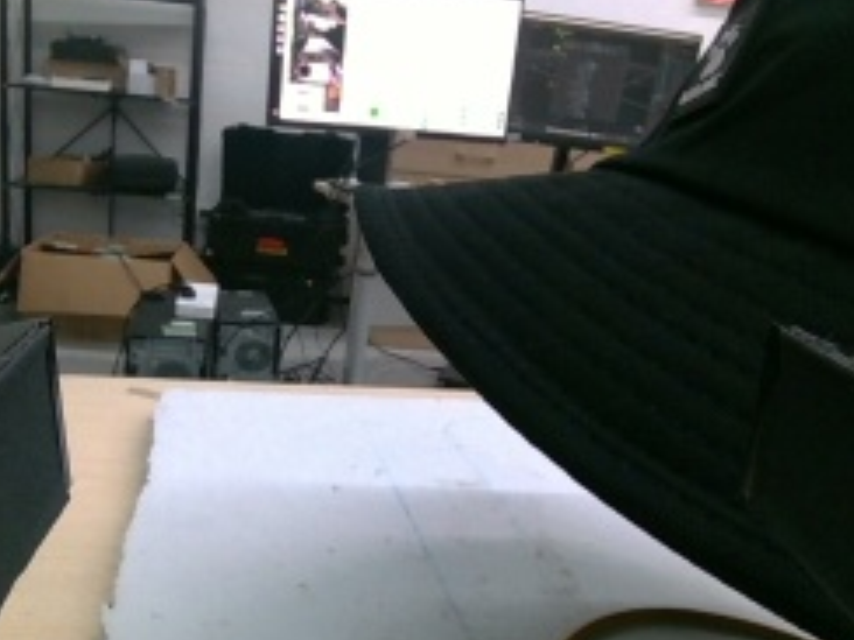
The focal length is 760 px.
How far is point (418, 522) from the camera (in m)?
0.378
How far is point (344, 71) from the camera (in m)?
1.807
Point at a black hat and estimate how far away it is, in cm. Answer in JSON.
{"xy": [838, 201], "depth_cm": 15.1}
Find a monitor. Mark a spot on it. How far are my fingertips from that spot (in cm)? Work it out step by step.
Where the fingertips would meet: at (394, 365), depth ≈ 11.4 cm
Monitor: at (393, 43), depth ≈ 181.6 cm
Ahead = object depth − fingertip depth = 181.6 − 11.4 = 170.2 cm
Right of the fingertips ≈ 14.3 cm
Down from the fingertips ≈ -65.7 cm
Total distance = √(ahead² + right² + down²) = √(170.2² + 14.3² + (-65.7)²) = 183.0 cm
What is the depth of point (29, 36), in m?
3.067
